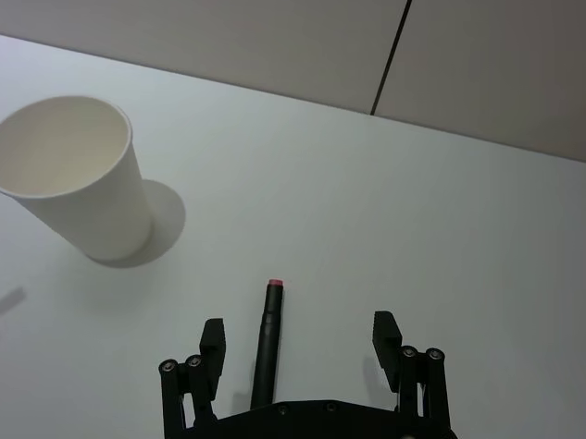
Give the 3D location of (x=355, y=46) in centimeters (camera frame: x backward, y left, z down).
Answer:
(-40.8, -7.1, -19.5)

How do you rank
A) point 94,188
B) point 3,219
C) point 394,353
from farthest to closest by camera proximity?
point 3,219, point 94,188, point 394,353

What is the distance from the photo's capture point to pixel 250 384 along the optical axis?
313 mm

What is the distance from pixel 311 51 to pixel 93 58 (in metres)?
0.281

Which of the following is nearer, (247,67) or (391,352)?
(391,352)

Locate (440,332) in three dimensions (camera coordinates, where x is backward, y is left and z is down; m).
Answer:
(-0.353, -0.144, 0.111)

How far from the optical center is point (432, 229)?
408 mm

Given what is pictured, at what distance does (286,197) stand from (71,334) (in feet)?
0.792

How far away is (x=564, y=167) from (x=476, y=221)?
142mm

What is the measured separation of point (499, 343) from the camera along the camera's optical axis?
0.356 meters

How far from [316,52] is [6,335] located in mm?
418

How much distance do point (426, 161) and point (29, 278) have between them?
1.442 feet

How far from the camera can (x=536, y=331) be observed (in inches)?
14.38

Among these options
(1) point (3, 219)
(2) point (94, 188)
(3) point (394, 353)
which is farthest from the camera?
(1) point (3, 219)

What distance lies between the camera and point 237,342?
1.079 feet

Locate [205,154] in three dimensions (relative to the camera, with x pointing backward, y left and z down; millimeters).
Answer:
(-412, 100, -73)

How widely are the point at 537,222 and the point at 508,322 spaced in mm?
133

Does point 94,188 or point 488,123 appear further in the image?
point 488,123

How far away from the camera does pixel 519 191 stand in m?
0.432

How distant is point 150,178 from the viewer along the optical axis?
397 millimetres

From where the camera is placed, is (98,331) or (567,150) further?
(567,150)

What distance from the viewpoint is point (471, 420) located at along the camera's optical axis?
320 mm

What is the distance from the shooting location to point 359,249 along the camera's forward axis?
388 mm
